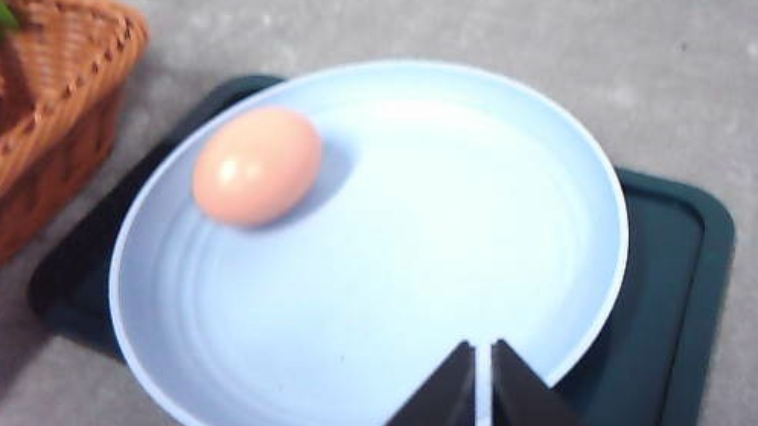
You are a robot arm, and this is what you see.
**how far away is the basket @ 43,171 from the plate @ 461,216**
175 millimeters.

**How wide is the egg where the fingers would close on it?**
57 millimeters.

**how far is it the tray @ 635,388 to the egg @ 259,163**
171 millimeters.

